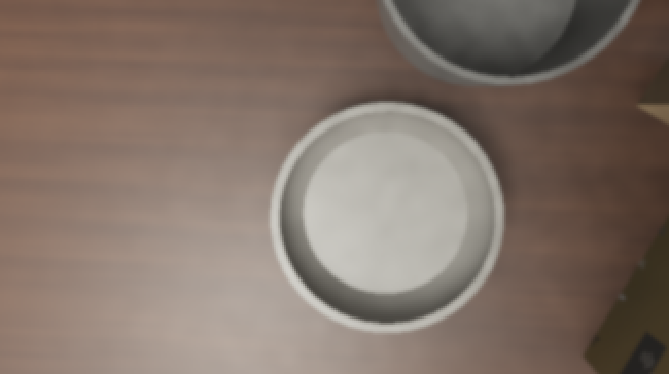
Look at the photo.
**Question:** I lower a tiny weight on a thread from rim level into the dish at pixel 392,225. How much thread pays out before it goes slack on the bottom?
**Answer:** 0.9cm.

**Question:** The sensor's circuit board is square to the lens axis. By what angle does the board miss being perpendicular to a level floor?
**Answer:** 83°.

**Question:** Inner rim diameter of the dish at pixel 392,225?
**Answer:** 5.4cm.

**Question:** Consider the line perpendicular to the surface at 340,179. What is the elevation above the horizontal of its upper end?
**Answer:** 90°.

